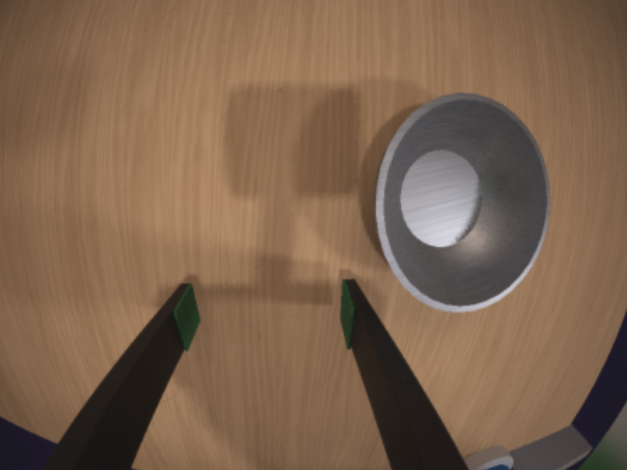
> Tell me the along-axis distance from the gripper's tips to the surface at 460,54.
Roughly 3 cm.
> Give me the fingertip distance to the bowl near 462,202.
It's 11 cm.
> Please report the distance between the fingertips and the surface at 239,204.
5 cm away.
> What's the depth of the surface at 274,143 in this frame?
13 cm or so.
